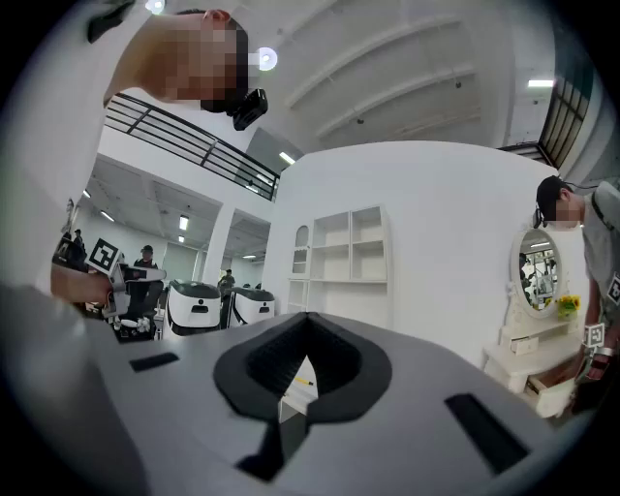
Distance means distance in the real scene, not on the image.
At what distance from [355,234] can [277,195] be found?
213.6cm

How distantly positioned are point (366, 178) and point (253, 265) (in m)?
6.639

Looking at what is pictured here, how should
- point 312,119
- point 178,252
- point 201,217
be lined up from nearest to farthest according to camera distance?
1. point 201,217
2. point 312,119
3. point 178,252

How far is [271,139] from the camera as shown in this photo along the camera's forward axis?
3.432 m

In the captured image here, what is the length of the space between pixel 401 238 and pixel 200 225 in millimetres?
4328

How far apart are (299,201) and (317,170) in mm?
582

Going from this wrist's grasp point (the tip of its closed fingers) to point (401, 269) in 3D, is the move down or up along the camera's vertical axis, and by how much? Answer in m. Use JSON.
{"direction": "down", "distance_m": 0.172}

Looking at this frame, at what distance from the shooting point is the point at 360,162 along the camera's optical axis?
1669 mm

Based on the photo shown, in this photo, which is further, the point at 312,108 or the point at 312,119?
the point at 312,119

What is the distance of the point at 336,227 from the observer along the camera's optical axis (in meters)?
1.606

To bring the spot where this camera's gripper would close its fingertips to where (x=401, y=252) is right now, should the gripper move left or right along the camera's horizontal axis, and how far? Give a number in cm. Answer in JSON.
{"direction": "right", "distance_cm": 78.9}

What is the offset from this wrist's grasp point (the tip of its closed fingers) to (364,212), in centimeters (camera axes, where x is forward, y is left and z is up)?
(114.3, -49.3, 32.6)

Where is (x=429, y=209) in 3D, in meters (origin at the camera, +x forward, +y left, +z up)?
(1.038, -1.026, 0.287)

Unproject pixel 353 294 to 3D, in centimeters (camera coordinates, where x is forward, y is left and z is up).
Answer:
(132.9, -40.9, -50.1)

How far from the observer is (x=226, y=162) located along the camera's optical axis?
2.295 metres

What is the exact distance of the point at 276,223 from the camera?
8.442 feet

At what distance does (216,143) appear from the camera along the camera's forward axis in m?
2.193

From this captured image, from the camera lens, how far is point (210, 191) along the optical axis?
1972 mm

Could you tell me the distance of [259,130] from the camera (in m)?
3.088

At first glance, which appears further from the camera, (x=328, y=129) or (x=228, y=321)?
(x=328, y=129)

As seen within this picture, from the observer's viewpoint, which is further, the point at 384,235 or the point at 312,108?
the point at 312,108

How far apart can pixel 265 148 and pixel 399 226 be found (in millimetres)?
4223

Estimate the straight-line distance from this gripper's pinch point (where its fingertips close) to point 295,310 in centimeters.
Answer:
153.3

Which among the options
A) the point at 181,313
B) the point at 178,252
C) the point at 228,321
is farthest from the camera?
the point at 178,252

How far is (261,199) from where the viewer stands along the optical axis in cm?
263.7

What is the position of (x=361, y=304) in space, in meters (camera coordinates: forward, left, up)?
(1.244, -0.472, -0.569)

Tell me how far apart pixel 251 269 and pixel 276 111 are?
21.048 feet
